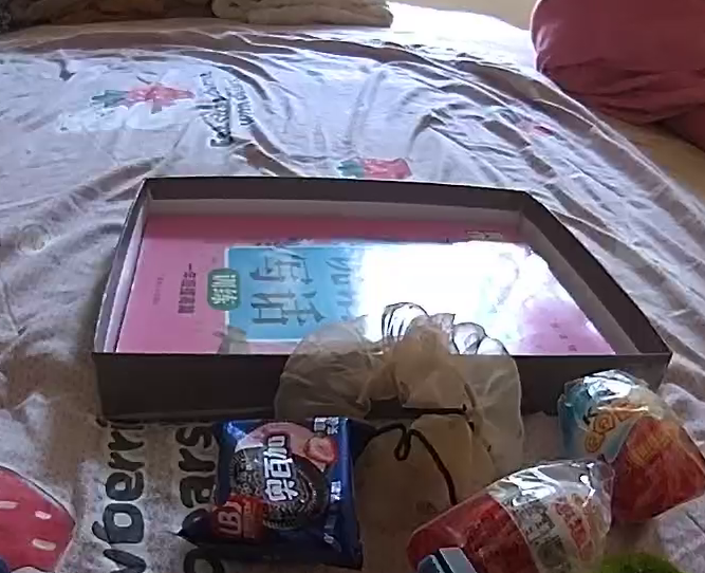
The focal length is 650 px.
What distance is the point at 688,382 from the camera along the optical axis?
36.5 centimetres

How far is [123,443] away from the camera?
26.9 cm

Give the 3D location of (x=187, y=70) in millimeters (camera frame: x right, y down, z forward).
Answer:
(-204, -290, 810)

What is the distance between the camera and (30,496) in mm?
226

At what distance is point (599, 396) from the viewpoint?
0.269 m

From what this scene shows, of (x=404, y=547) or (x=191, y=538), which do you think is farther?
(x=404, y=547)

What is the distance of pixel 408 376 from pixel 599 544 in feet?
0.313

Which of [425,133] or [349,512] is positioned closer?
[349,512]

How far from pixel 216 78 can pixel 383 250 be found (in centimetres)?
44.8

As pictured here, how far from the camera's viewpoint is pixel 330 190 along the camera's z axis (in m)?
0.491

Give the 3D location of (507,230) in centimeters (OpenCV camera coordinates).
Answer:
(12.4, -4.6, 51.0)

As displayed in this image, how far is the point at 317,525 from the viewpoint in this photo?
0.697 feet

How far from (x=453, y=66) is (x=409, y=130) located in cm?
34.7

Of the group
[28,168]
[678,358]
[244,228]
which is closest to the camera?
[678,358]

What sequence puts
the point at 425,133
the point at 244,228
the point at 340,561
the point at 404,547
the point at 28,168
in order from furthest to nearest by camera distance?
the point at 425,133 → the point at 28,168 → the point at 244,228 → the point at 404,547 → the point at 340,561

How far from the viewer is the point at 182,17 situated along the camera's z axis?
1272mm

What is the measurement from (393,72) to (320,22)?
0.485m

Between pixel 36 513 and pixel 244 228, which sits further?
pixel 244 228

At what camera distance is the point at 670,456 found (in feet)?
0.805

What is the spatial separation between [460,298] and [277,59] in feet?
1.996

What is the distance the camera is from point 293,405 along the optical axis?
263mm

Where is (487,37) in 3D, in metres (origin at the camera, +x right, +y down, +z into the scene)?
(0.319, -0.559, 1.376)

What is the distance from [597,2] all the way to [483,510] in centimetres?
97.5
